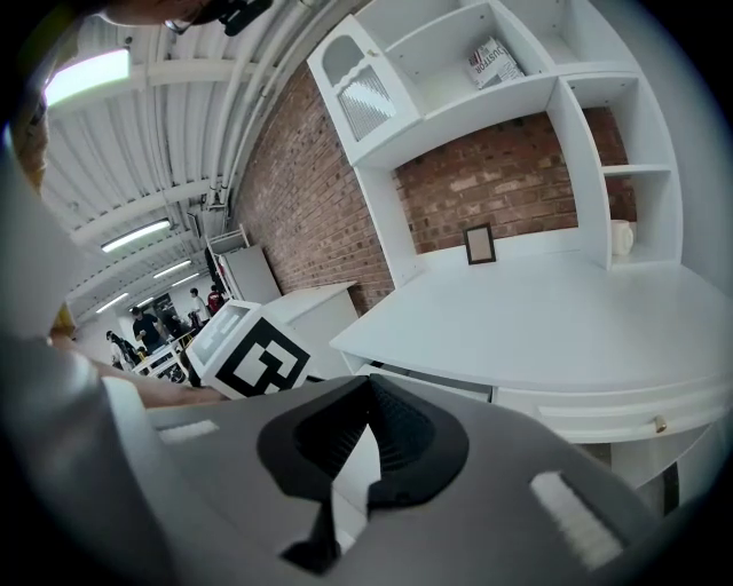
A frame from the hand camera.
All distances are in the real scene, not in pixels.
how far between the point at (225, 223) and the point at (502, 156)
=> 4.328 metres
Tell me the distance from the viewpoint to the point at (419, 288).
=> 0.594 metres
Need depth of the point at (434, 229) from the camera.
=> 0.773 metres
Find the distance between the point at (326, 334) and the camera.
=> 1.055 metres
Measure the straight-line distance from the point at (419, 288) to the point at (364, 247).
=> 0.604 metres
